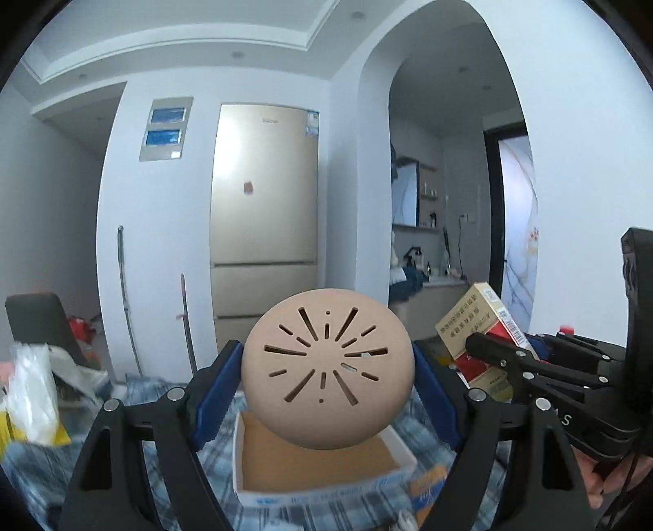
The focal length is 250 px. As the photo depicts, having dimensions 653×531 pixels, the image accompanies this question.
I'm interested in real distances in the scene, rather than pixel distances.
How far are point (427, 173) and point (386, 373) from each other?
2346 millimetres

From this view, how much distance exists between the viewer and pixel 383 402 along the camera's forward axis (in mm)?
87

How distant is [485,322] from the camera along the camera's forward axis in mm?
154

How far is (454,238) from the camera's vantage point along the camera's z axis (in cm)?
210.1

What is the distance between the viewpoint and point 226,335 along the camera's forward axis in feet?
3.65

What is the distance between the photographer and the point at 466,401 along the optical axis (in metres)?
0.07

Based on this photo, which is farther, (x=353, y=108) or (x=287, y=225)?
(x=353, y=108)

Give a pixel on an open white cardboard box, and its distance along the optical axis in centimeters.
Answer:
[323,491], 21.9 centimeters

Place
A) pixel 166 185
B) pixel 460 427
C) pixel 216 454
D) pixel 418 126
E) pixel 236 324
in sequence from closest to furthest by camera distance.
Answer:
pixel 460 427
pixel 216 454
pixel 236 324
pixel 166 185
pixel 418 126

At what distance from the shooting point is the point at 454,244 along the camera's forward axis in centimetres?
210.2

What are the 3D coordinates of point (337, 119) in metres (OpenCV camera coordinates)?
(0.077, -1.119, 1.550)

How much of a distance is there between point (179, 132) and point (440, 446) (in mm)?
1993

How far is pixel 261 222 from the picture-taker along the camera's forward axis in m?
1.12

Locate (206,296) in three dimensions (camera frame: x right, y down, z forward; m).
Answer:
(-0.791, 0.136, 1.516)

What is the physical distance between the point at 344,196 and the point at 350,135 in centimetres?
40.3

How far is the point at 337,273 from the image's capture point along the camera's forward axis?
1.64 meters

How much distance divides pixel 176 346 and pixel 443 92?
2.78 m

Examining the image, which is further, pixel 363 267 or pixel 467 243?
pixel 467 243
